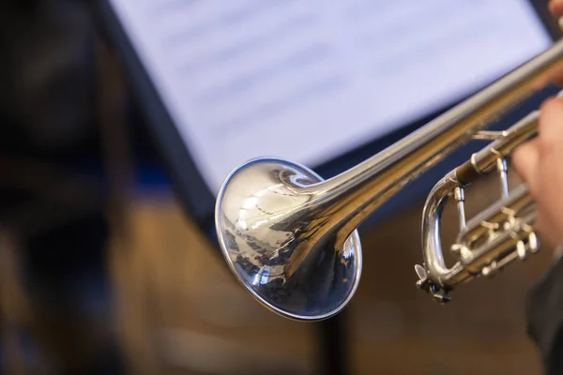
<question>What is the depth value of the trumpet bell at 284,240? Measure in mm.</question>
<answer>705</answer>
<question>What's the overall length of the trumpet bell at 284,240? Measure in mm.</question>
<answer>120</answer>
